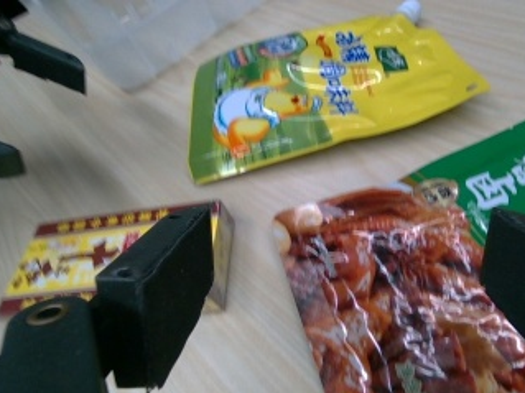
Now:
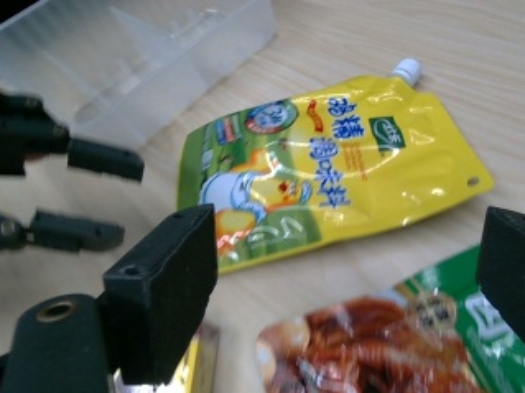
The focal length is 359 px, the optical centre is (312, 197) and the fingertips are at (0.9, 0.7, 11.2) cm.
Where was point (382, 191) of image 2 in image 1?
[387, 102]
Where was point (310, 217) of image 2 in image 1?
[321, 123]
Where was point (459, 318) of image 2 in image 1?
[461, 195]
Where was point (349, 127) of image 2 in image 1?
[356, 53]
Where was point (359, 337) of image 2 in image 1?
[369, 215]
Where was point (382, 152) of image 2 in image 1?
[387, 72]
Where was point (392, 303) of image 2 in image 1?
[398, 191]
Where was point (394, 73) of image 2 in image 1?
[397, 10]
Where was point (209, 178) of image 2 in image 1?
[224, 94]
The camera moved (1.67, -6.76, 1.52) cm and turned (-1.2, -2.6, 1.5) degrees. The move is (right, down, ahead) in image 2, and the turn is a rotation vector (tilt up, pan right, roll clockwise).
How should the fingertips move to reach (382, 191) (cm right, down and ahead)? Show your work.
In image 1: (387, 102)
Lens distortion: small
With the camera's turn undone = (387, 102) rotated by (1.2, 2.6, -1.5) degrees = (402, 91)
Disparity in y = 91 - 191 = -100 px
Pixels from centre = 91 - 197 = -106 px
Depth = (focal length * move down - pixels from centre * move ahead) / disparity = (359 * (-6.76) - (-106) * 1.52) / (-100) = (-2426.84 - (-161.12)) / (-100) = -2265.72 / (-100) = 22.7 cm
Right of the camera = (x - centre x) * depth / focal length = (382 - 312) * 22.7 / 359 = 4.4 cm
Down from the camera = (y - centre y) * depth / focal length = (191 - 197) * 22.7 / 359 = -0.4 cm
From the fingertips = (right, down, depth) - fingertips = (4.4, -0.4, 22.7) - (0.9, 0.7, 11.2) = (3.5, -1.1, 11.5) cm
Is that point where the fingertips would close? no
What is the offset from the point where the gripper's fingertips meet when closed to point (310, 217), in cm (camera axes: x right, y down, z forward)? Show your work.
In image 1: (321, 123)
Lens distortion: small
With the camera's turn undone = (321, 123) rotated by (1.2, 2.6, -1.5) degrees = (335, 115)
Disparity in y = 115 - 217 = -102 px
Pixels from centre = 115 - 197 = -82 px
Depth = (focal length * move down - pixels from centre * move ahead) / disparity = (359 * (-6.76) - (-82) * 1.52) / (-102) = (-2426.84 - (-124.64)) / (-102) = -2302.2 / (-102) = 22.6 cm
Right of the camera = (x - centre x) * depth / focal length = (310 - 312) * 22.6 / 359 = -0.1 cm
Down from the camera = (y - centre y) * depth / focal length = (217 - 197) * 22.6 / 359 = 1.3 cm
From the fingertips = (right, down, depth) - fingertips = (-0.1, 1.3, 22.6) - (0.9, 0.7, 11.2) = (-1.0, 0.6, 11.4) cm
Is that point where the fingertips would close? no
